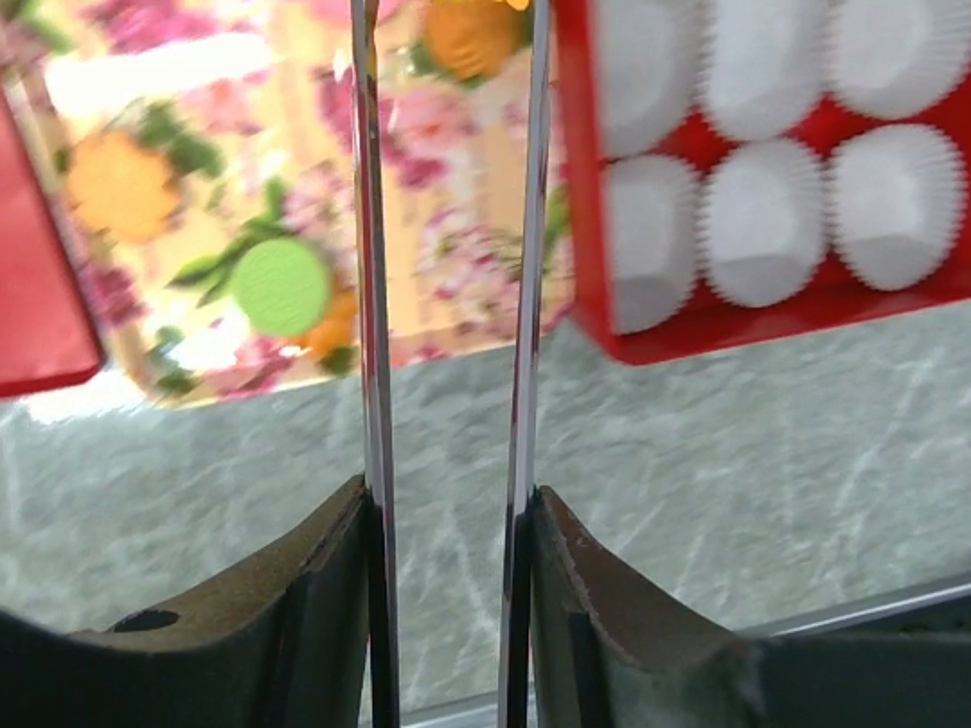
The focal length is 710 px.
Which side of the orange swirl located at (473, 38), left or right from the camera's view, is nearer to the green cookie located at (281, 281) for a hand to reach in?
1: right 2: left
2
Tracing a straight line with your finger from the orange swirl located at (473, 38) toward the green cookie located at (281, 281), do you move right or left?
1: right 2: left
2
